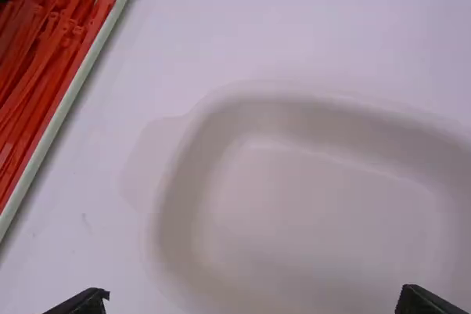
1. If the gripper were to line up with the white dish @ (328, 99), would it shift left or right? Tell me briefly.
Measured against the claw, the white dish @ (328, 99) lies right.
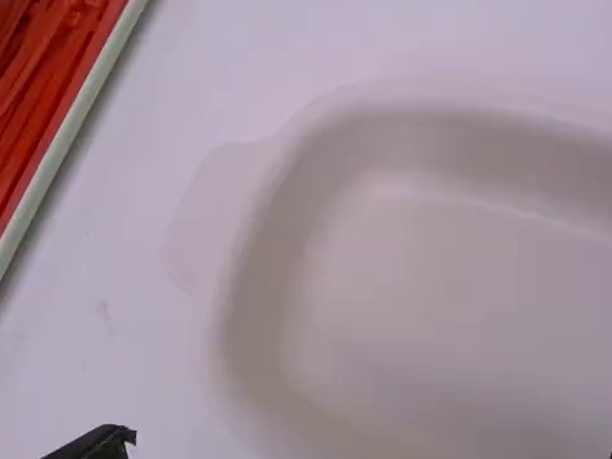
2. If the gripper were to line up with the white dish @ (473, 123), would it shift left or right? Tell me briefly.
Measured against the claw, the white dish @ (473, 123) lies right.
